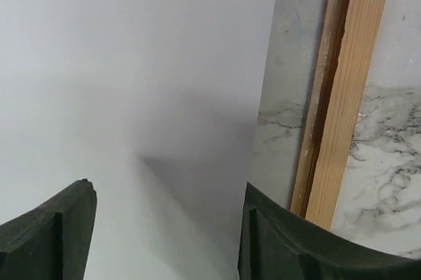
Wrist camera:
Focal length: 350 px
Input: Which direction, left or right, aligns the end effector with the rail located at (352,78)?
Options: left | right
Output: right
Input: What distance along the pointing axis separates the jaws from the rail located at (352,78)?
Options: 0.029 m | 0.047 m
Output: 0.047 m
